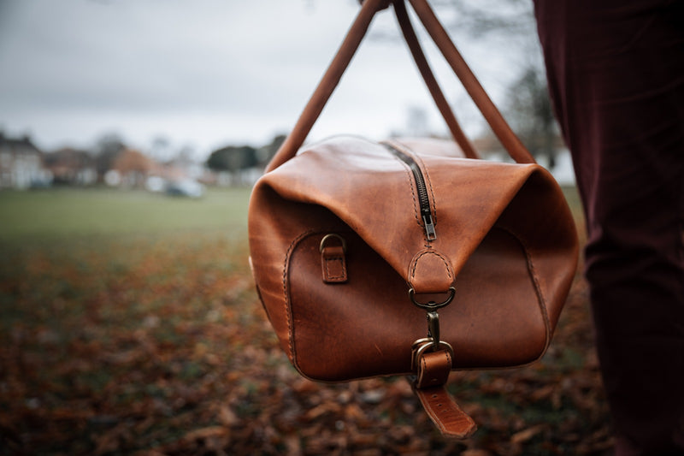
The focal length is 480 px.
> Is the width of the leather buckle strap seen at <438, 392> above 1 cm?
Yes
> Looking at this photo, what's the depth of the leather buckle strap seen at <438, 392>? Answer in centimeters. Just the number.
42.7
